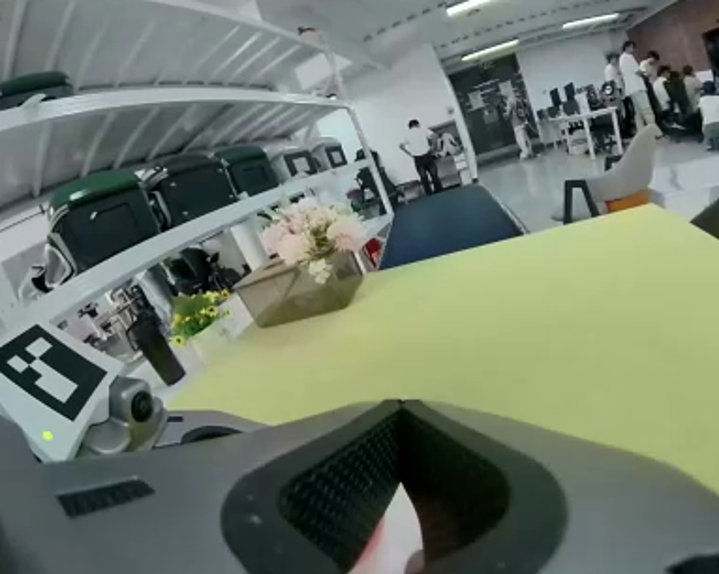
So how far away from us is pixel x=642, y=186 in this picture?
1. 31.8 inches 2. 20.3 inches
1
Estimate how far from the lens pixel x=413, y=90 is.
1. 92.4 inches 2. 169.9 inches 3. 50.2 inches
2
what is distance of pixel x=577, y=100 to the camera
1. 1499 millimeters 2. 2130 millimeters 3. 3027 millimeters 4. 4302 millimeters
3
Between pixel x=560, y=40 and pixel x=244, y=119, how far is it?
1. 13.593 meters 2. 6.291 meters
2
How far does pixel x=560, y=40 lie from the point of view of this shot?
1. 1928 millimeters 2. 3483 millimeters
2
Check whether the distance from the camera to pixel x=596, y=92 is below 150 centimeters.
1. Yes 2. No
2
